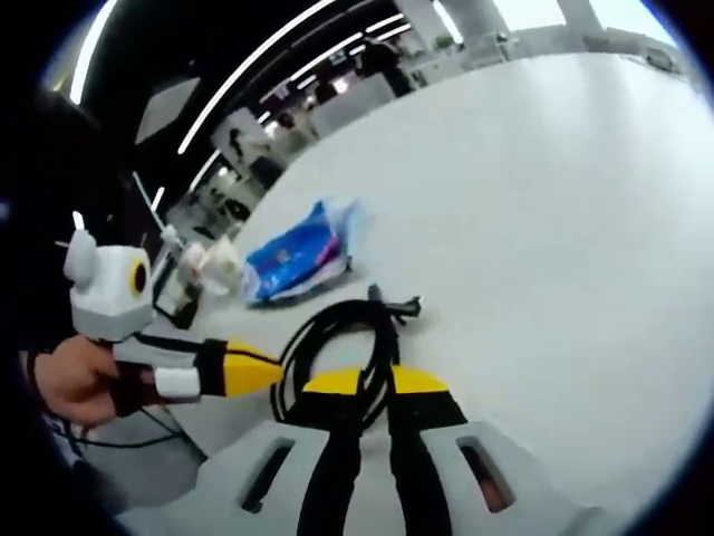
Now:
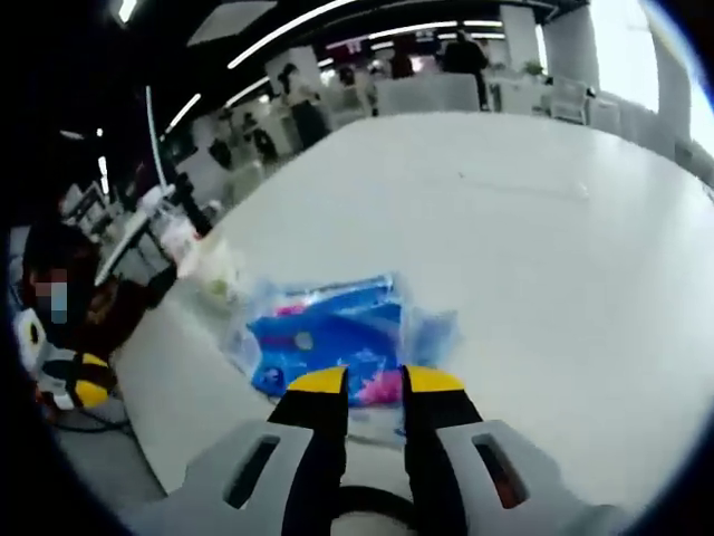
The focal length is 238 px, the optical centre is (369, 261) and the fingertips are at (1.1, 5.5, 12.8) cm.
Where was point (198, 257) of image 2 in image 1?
[210, 257]
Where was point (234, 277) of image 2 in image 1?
[239, 260]
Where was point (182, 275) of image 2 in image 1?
[201, 269]
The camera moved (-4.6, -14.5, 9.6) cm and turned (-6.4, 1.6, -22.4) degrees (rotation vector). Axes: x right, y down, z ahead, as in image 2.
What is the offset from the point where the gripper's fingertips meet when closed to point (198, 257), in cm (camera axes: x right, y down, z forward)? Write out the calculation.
In image 1: (210, 257)
Lens distortion: too large to triangulate
Depth: about 23.3 cm
Right of the camera: about -20.8 cm
Down from the camera: about -0.5 cm
From the fingertips = (right, down, depth) - fingertips = (-20.8, -0.5, 23.3) - (1.1, 5.5, 12.8) = (-21.9, -6.0, 10.5) cm
Between the fingers? no
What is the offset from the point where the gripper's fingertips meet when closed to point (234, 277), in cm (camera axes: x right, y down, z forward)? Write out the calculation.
In image 1: (239, 260)
Lens distortion: too large to triangulate
Depth: about 24.5 cm
Right of the camera: about -15.7 cm
Down from the camera: about 1.9 cm
From the fingertips = (right, down, depth) - fingertips = (-15.7, 1.9, 24.5) - (1.1, 5.5, 12.8) = (-16.8, -3.6, 11.7) cm
Between the fingers? no
